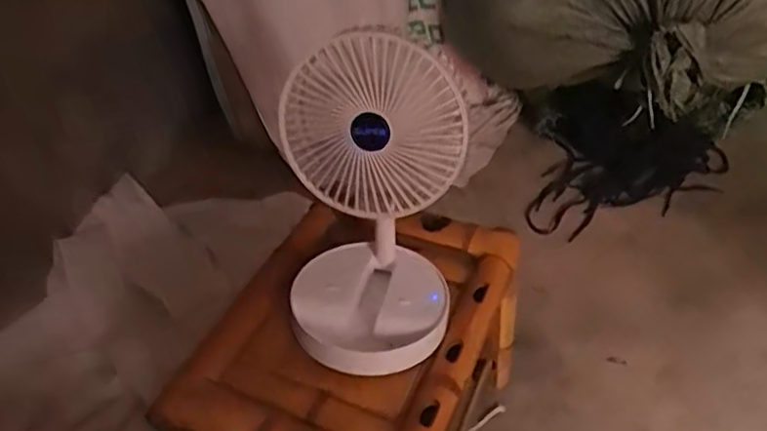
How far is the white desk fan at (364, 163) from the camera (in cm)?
59.4
